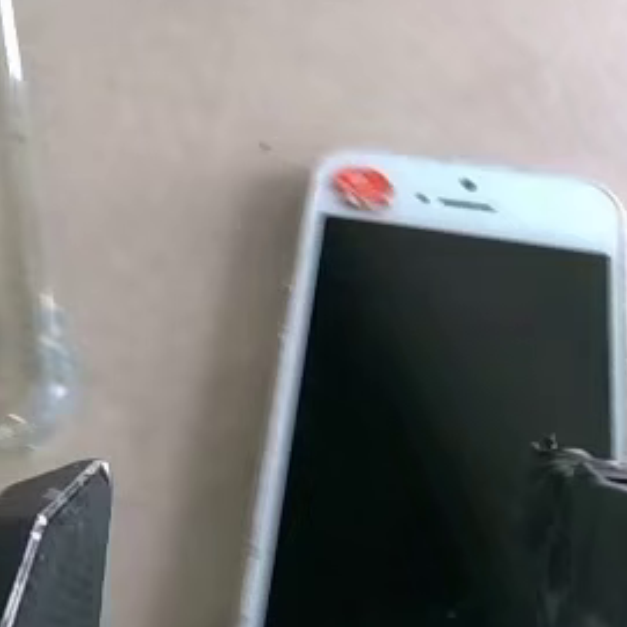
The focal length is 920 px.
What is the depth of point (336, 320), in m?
0.151
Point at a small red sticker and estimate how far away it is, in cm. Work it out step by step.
Position in the image: (366, 188)
Edges: (334, 188), (392, 188)
Size in the image = 392 - 334 = 58 px
Actual size ~ 1.0 cm
Depth = focal length * actual size / size in the image = 920 * 1.0 / 58 = 15.9 cm
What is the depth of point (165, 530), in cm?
13.9
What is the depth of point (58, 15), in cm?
18.7
